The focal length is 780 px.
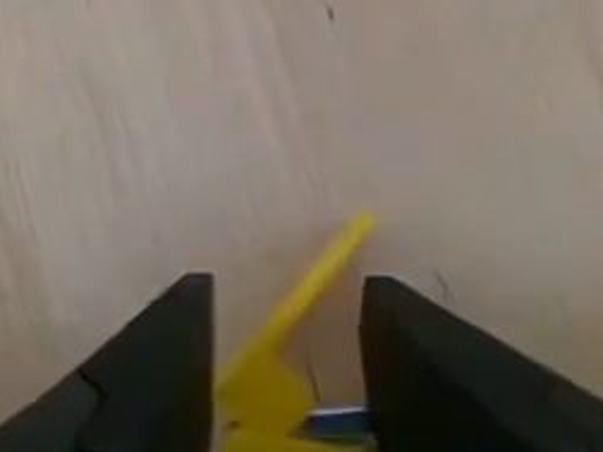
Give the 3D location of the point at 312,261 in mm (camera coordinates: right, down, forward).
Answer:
(1, 6, 125)

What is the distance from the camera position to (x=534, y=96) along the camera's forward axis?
0.428 feet

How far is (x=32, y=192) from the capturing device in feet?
0.403

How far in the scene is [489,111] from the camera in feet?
0.426

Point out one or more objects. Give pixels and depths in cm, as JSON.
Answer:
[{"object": "yellow stapler", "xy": [285, 410], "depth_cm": 11.5}]

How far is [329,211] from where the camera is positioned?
4.97 inches

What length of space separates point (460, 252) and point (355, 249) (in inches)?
0.66

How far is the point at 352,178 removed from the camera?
127 mm

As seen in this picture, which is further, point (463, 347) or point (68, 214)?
point (68, 214)

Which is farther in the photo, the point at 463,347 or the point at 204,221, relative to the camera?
the point at 204,221

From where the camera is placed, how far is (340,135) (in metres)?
0.128

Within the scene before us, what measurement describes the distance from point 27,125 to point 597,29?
0.314ft

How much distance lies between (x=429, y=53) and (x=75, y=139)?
6.0 centimetres

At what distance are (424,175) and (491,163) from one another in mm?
11

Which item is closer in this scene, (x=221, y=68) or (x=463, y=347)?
(x=463, y=347)

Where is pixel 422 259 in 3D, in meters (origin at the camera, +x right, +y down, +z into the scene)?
(0.019, 0.005, 0.127)

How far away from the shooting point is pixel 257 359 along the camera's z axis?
0.119m

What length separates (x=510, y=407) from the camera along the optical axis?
7.1 cm
